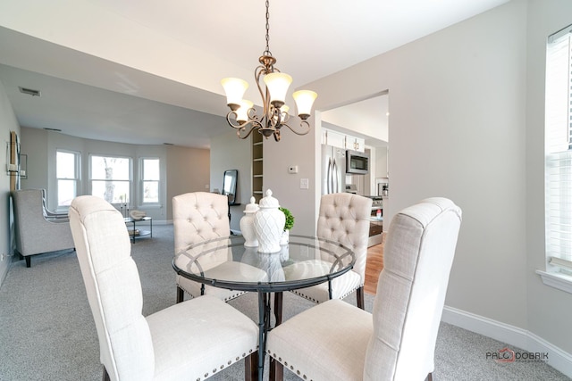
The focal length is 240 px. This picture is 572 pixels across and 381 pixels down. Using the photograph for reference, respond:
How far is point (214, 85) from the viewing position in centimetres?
258

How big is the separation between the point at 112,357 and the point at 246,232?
1099 mm

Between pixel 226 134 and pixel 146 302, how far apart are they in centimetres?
444

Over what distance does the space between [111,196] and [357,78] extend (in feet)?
25.6

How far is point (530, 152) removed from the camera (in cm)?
165

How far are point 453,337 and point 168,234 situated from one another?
5988mm

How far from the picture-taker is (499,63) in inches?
70.5

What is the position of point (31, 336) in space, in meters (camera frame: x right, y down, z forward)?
(-1.87, 1.08, 1.80)

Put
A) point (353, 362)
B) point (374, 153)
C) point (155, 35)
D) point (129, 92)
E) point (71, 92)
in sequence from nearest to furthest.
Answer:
point (353, 362), point (155, 35), point (129, 92), point (71, 92), point (374, 153)

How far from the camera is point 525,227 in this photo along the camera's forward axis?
1.70 metres

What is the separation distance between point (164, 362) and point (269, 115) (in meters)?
1.49

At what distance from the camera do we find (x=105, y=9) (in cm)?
188

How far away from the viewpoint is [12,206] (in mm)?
3535

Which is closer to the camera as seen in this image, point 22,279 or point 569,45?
point 569,45

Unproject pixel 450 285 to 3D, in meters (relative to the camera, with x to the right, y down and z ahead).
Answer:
(1.38, 0.79, 2.04)

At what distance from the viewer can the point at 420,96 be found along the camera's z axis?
2.19 meters

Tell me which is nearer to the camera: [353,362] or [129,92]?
[353,362]

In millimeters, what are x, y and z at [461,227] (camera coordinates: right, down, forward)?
(1423, 304, 1976)

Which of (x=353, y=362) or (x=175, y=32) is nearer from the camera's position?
(x=353, y=362)

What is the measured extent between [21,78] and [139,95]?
176cm

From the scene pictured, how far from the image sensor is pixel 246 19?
1973mm

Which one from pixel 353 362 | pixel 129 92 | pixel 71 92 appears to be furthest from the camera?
pixel 71 92

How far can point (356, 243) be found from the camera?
1910 millimetres
